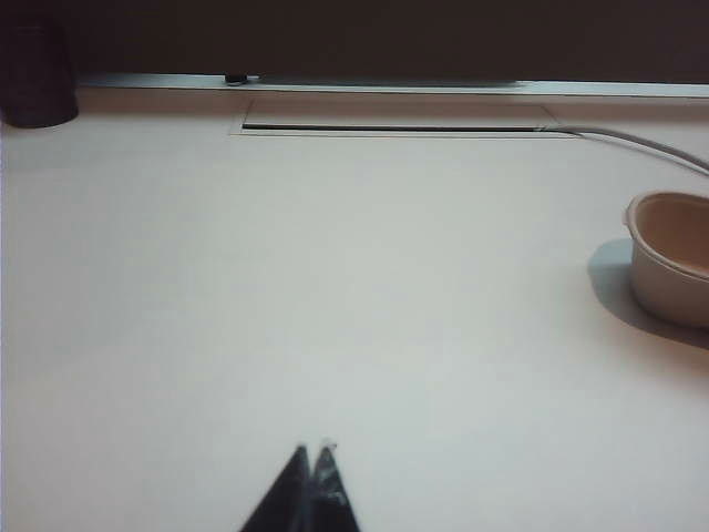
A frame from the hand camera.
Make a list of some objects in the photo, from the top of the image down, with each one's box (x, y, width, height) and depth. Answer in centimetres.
1. black cup: [0, 17, 78, 110]; 51.0 cm
2. grey cable: [537, 126, 172, 48]; 56.8 cm
3. beige bowl: [626, 192, 83, 136]; 35.7 cm

